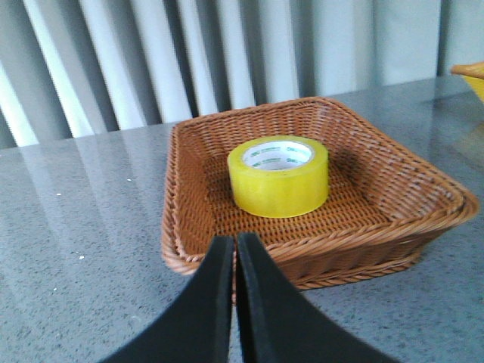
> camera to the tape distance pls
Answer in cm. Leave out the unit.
37.0
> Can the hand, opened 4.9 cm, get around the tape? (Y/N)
N
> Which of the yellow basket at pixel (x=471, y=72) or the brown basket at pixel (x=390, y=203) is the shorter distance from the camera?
brown basket
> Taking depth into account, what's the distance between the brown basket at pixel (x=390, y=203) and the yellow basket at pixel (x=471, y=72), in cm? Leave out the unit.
31.2
